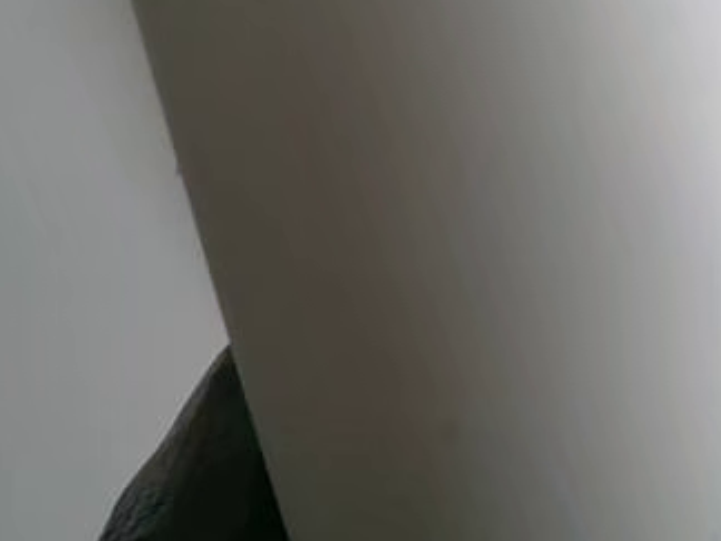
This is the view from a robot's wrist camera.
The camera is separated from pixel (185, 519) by 64 mm.
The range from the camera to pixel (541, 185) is 52 mm.
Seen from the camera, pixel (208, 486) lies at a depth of 66 mm.
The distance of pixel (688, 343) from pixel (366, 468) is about 22 mm.
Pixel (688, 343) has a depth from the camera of 56 mm.
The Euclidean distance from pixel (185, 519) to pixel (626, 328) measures 33 mm.
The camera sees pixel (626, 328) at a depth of 54 mm.
